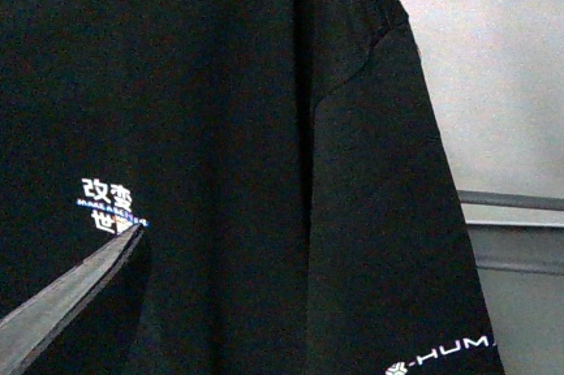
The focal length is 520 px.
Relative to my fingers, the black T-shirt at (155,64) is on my left.
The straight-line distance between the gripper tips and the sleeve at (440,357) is 21 cm.
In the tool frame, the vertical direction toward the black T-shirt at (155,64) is down.
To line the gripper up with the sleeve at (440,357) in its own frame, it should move 6 cm right and 17 cm down.
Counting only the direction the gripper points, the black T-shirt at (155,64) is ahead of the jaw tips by 16 cm.
